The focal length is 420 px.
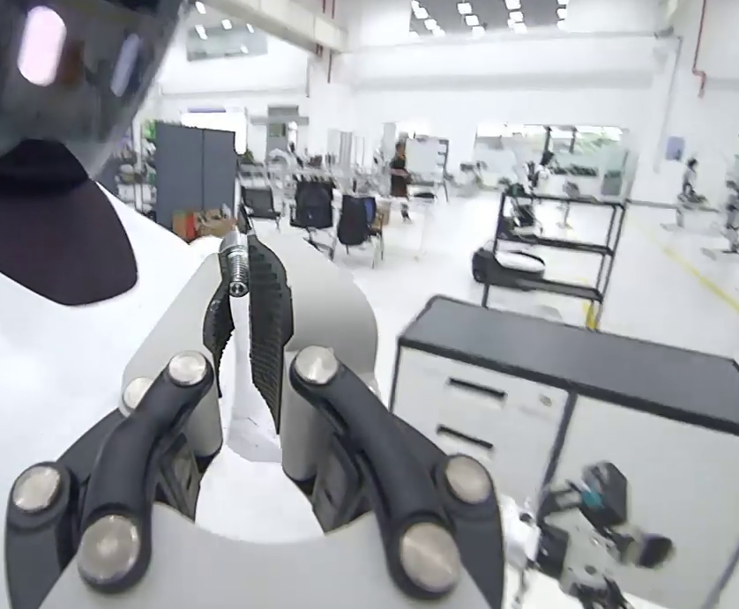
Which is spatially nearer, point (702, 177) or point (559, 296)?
point (559, 296)

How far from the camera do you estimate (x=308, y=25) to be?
612.0cm

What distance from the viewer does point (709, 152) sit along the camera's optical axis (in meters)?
6.08

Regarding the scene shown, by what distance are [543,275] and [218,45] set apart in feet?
18.80

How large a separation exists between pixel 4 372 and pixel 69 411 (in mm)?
39

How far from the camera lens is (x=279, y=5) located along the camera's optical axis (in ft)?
18.74

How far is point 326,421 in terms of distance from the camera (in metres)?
0.09

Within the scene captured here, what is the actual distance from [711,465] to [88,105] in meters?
1.14

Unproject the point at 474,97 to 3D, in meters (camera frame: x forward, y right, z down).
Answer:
(6.775, 1.615, -3.234)

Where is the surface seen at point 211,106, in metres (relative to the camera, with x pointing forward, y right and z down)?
(6.092, -2.512, -3.118)

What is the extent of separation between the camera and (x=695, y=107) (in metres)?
6.12

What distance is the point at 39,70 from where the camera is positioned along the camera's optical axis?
0.570 feet

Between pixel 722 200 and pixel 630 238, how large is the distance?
46.53 inches

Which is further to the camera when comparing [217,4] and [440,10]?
[440,10]

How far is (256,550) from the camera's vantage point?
6.0cm

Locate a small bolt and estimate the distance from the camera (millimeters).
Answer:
(233,263), 117 millimeters

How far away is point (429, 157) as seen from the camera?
620.8 centimetres

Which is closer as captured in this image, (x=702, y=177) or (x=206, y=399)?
(x=206, y=399)
